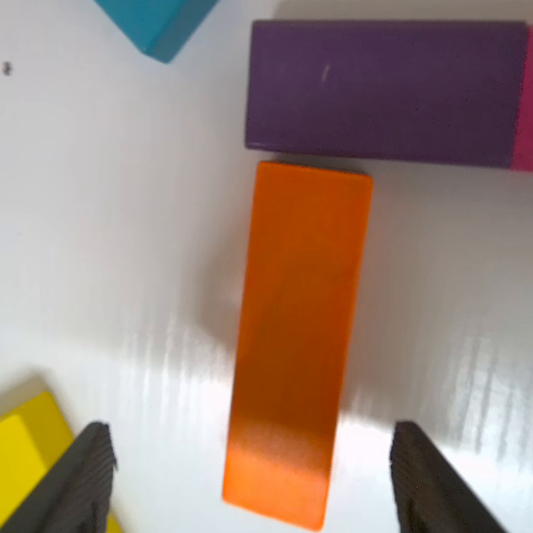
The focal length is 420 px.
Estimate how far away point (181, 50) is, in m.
0.12
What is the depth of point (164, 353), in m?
0.13
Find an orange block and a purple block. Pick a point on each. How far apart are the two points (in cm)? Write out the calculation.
Orange block: pixel (310, 203), depth ≈ 10.0 cm
Purple block: pixel (394, 90), depth ≈ 9.3 cm
Gap in the image plane ≈ 2.9 cm
Depth gap = 10.0 - 9.3 = 0.7 cm
Distance = √(gap in the image plane² + depth gap²) = √(2.9² + 0.7²) = 3.0 cm
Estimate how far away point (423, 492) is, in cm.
8.3
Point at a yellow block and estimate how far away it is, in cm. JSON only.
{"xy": [11, 452], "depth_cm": 12.9}
